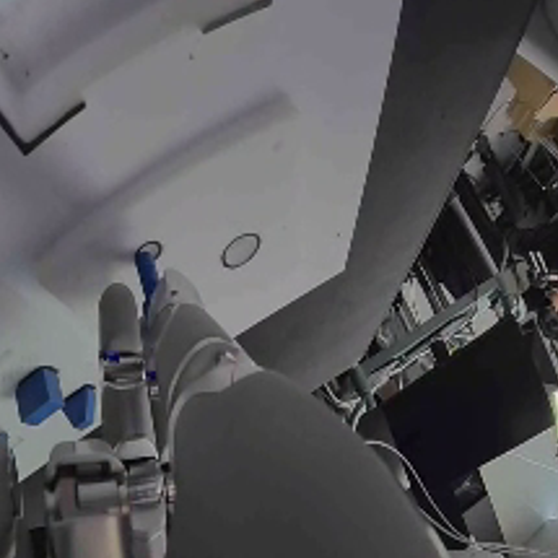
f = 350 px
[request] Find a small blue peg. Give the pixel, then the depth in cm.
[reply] column 146, row 276, 13.6 centimeters
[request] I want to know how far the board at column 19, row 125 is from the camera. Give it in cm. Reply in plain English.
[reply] 6.5 centimeters.
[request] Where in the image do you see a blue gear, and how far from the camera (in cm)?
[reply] I don't see any blue gear in this image.
